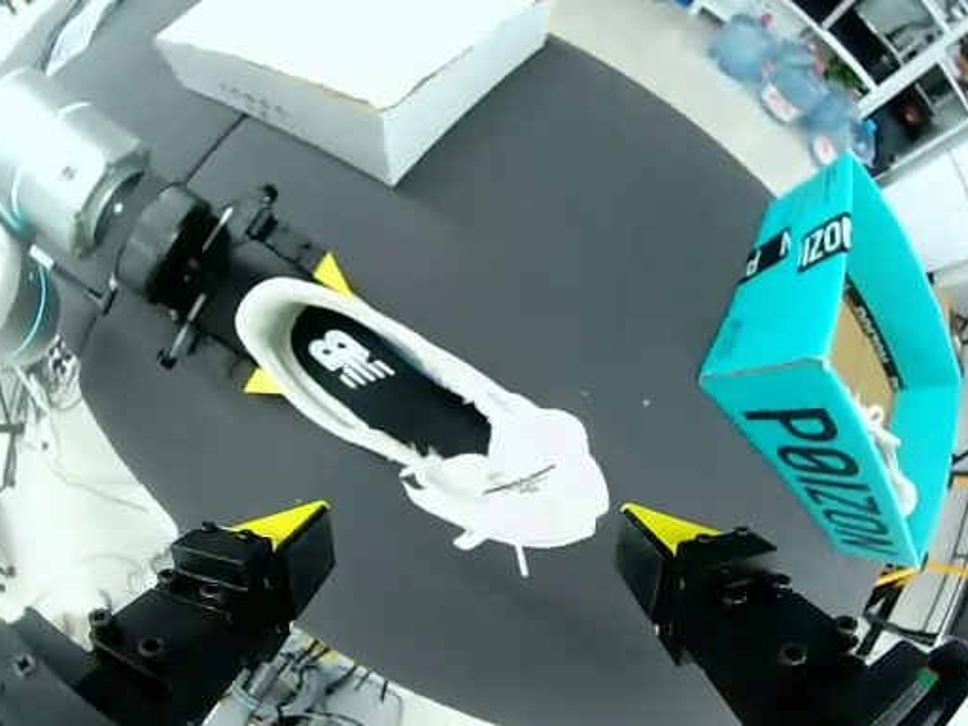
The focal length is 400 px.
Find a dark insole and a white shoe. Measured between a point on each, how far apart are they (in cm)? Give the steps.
Dark insole: pixel (343, 354), depth: about 27.3 cm
White shoe: pixel (450, 435), depth: about 27.9 cm
Gap in the image plane: about 9.6 cm
Depth gap = 27.9 - 27.3 = 0.6 cm
Straight-line distance = sqrt(gap in the image plane^2 + depth gap^2) = sqrt(9.6^2 + 0.6^2) = 9.6 cm
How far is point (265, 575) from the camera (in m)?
0.07
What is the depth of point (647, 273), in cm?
35.0
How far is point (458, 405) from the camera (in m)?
0.28
